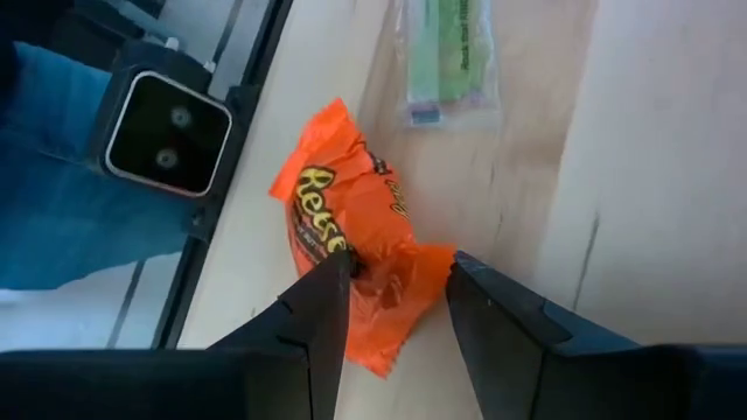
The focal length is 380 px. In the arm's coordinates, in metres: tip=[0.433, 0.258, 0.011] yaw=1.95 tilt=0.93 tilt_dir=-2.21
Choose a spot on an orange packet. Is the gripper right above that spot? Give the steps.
Orange packet: at (339, 210)
Spot straight below the gripper: (409, 273)
Offset right in the picture ≈ -0.014 m
Offset up in the picture ≈ 0.017 m
Picture right, in the arm's axes = (cos(yaw), sin(yaw)) = (cos(1.95), sin(1.95)) = (-0.370, 0.929)
Picture up, in the arm's axes = (-sin(yaw), cos(yaw)) = (-0.929, -0.370)
Move = offset right * picture right + offset up * picture up = -0.014 * (-0.370, 0.929) + 0.017 * (-0.929, -0.370) = (-0.011, -0.019) m
Target = tip + move = (0.433, 0.258) + (-0.011, -0.019) = (0.422, 0.239) m
Length of the move = sqrt((-0.011)^2 + (-0.019)^2) = 0.022 m
Lined up (within 0.02 m)? 0.022 >= 0.02, so no
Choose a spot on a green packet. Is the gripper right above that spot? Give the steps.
Green packet: at (449, 53)
Spot straight below the gripper: (409, 273)
Offset right in the picture ≈ 0.018 m
Offset up in the picture ≈ 0.075 m
Picture right, in the arm's axes = (cos(yaw), sin(yaw)) = (cos(1.95), sin(1.95)) = (-0.370, 0.929)
Picture up, in the arm's axes = (-sin(yaw), cos(yaw)) = (-0.929, -0.370)
Move = offset right * picture right + offset up * picture up = 0.018 * (-0.370, 0.929) + 0.075 * (-0.929, -0.370) = (-0.076, -0.011) m
Target = tip + move = (0.433, 0.258) + (-0.076, -0.011) = (0.357, 0.247) m
Length of the move = sqrt((-0.076)^2 + (-0.011)^2) = 0.077 m
Lined up (within 0.02 m)? 0.077 >= 0.02, so no
